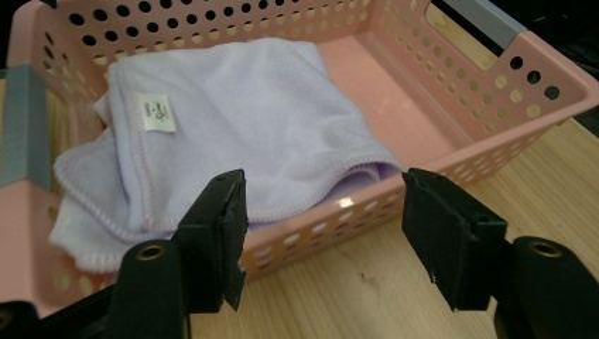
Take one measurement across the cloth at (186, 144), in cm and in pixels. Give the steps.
Actual size: about 16.8 cm
Edge pixels: (60, 182), (348, 97)
Size in pixels = sqrt((348 - 60)^2 + (182 - 97)^2) = 300 px
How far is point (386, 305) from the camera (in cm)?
18.3
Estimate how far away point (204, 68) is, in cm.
21.7
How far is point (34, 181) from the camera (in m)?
0.131
